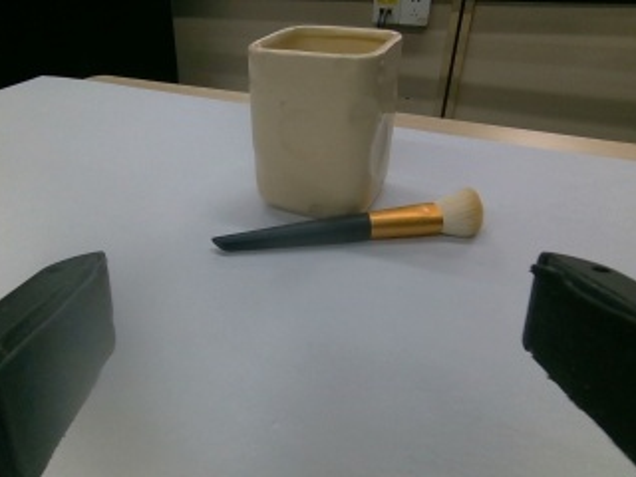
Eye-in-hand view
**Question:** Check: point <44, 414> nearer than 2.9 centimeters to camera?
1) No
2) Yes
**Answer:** 1

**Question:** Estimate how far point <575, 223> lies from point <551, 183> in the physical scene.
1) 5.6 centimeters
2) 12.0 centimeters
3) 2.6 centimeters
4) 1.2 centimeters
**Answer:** 1

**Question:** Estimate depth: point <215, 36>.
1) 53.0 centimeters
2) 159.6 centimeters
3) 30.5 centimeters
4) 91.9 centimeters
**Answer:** 2

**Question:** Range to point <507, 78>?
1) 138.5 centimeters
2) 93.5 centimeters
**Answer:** 1

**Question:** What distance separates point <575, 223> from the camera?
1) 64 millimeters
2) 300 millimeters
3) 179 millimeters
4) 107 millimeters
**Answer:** 2

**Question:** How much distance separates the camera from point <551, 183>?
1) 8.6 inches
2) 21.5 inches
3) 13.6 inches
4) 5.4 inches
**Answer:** 3

